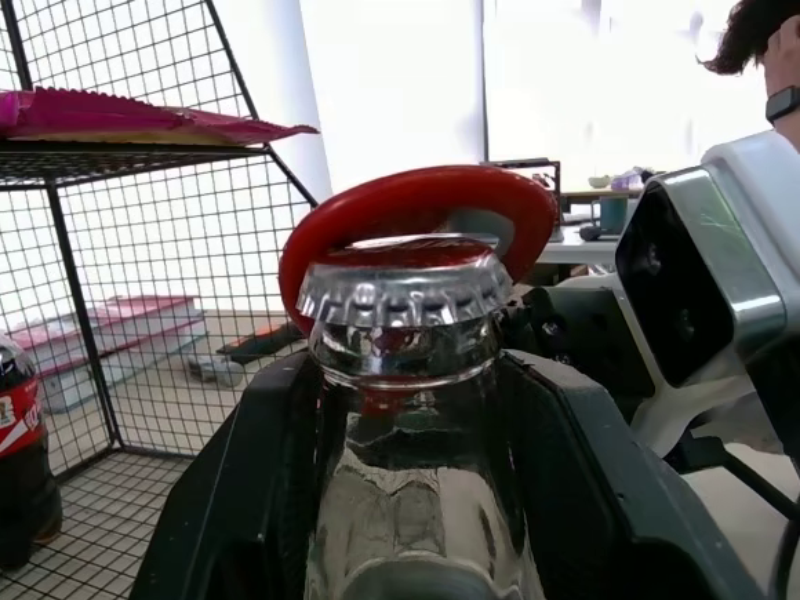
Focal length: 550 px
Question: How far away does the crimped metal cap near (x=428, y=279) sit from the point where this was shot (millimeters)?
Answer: 79mm.

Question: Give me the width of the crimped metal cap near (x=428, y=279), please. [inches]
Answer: 0.5in.

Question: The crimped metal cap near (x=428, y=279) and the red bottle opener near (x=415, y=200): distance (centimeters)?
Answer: 1.1cm.

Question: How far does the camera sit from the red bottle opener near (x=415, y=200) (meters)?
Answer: 0.075m.

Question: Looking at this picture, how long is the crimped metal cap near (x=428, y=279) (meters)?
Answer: 0.032m.

